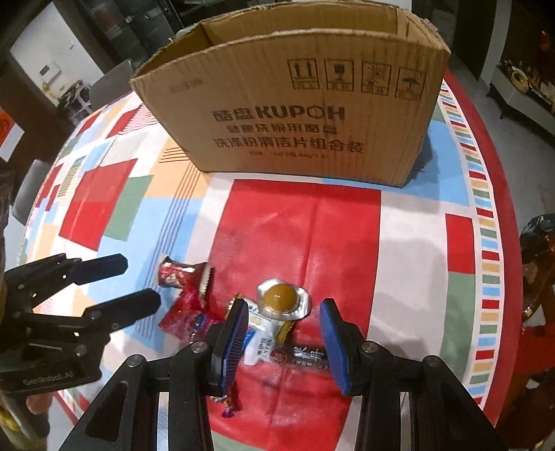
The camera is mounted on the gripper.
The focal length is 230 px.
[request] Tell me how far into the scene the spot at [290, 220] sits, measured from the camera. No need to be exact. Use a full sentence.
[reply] In this image, the depth of the spot at [290, 220] is roughly 215 millimeters.
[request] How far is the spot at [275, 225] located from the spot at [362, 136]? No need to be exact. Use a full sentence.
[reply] The distance separating the spot at [275, 225] and the spot at [362, 136] is roughly 114 millimeters.
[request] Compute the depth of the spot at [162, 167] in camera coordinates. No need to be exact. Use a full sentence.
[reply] As far as I can tell, the spot at [162, 167] is 298 millimeters from the camera.
